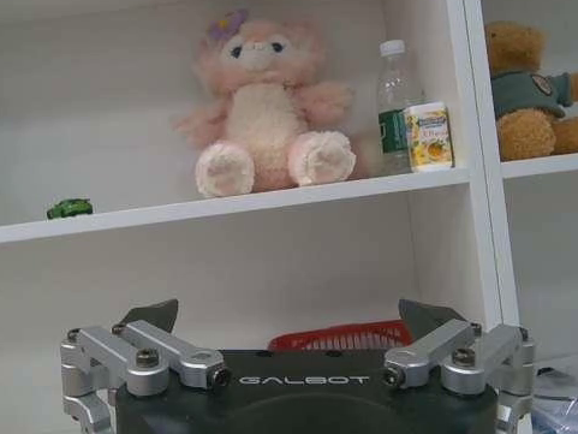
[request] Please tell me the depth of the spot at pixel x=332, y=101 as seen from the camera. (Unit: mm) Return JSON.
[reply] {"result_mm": 638}
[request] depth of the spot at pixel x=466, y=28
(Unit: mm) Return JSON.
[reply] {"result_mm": 531}
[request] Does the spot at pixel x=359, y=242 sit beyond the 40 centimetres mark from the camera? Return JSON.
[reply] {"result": true}
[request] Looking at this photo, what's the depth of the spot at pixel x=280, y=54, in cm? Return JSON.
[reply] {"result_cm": 64.2}
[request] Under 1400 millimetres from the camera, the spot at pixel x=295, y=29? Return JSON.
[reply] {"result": true}
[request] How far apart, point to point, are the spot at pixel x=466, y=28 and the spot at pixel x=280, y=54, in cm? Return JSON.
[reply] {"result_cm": 23.9}
